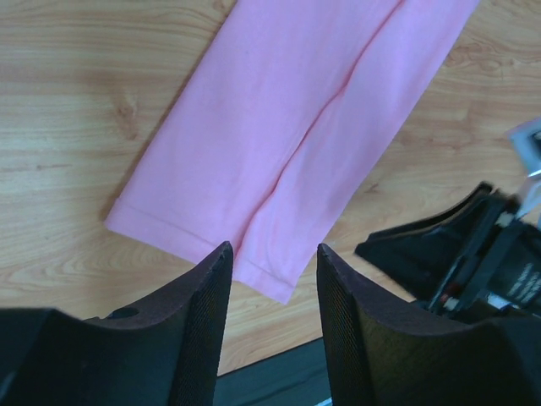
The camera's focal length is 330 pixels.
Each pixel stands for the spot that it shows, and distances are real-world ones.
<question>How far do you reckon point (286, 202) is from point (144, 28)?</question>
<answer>19.7 centimetres</answer>
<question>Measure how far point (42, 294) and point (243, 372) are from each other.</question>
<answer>23.6 centimetres</answer>
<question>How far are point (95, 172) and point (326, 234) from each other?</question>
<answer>25.0 centimetres</answer>
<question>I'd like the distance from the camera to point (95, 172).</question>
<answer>24.8 centimetres</answer>
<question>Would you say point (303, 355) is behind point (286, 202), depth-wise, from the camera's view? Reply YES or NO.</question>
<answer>YES</answer>
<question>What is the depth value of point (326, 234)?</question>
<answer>39.0 centimetres</answer>
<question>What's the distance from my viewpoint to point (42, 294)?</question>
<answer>25.5 centimetres</answer>
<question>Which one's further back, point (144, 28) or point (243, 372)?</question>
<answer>point (243, 372)</answer>
